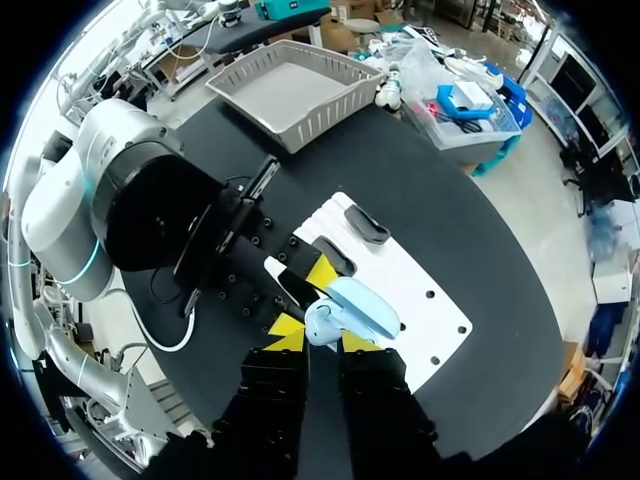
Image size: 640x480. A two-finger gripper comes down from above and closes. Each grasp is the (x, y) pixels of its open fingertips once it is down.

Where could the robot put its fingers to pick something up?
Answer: [[352, 240], [377, 217]]

